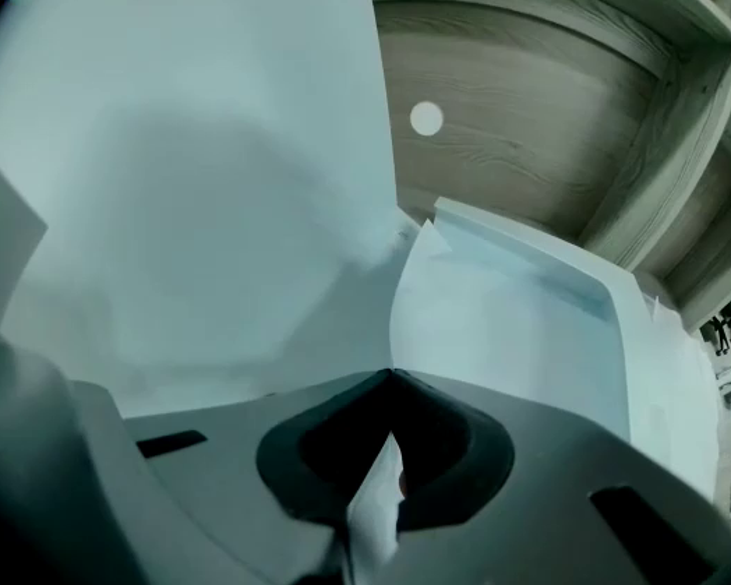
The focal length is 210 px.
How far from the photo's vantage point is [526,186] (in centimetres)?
23.2

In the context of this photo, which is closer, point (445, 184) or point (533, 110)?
point (533, 110)

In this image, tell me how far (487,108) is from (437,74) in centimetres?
8.1

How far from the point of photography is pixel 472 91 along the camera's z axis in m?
0.177

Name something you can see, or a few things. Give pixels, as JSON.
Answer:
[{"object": "lifted cover", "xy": [187, 169]}, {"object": "sheet", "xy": [507, 323]}]

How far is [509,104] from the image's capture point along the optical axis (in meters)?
0.165

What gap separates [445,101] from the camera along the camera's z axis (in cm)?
20.2

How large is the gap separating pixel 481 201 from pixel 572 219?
155 mm

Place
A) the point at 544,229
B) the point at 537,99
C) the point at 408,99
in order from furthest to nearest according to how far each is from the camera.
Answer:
the point at 544,229, the point at 408,99, the point at 537,99

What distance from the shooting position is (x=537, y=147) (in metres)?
0.186

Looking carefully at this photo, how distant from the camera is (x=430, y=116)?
8.98 inches

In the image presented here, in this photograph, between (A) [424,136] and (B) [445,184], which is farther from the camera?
(B) [445,184]

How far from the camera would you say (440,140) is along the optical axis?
24.8 cm

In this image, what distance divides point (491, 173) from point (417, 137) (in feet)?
0.414

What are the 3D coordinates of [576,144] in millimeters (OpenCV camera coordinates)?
(273, -190, 152)

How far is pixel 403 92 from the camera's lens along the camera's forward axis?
0.217 meters

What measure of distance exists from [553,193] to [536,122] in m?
0.109

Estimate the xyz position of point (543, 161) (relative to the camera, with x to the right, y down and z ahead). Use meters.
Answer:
(0.242, -0.178, 0.194)
